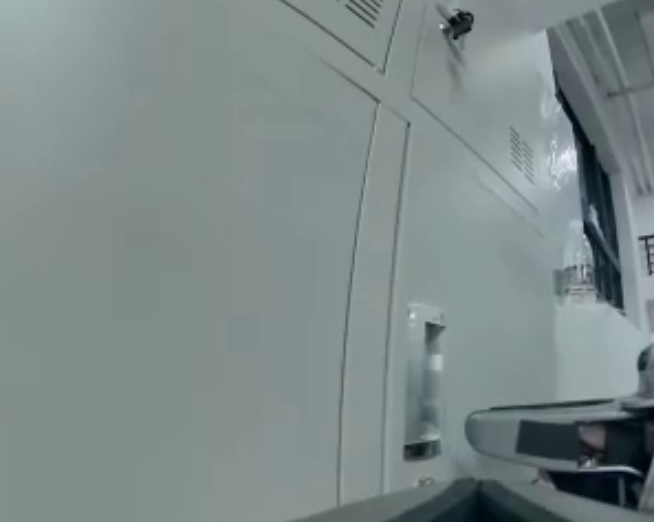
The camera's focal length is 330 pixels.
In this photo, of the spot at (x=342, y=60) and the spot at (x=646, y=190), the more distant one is the spot at (x=646, y=190).
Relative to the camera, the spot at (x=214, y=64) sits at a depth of 19 centimetres.
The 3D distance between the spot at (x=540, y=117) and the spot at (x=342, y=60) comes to 42 centimetres.
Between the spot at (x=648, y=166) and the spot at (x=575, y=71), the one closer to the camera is the spot at (x=575, y=71).
